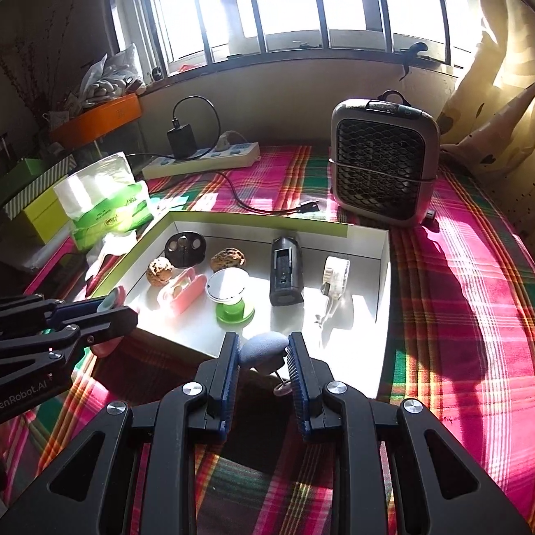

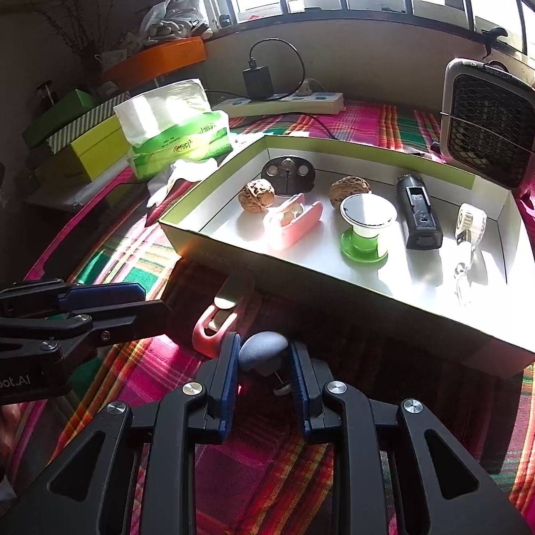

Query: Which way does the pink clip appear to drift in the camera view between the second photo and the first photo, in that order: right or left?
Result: left
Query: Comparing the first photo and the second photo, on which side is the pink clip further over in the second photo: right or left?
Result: right
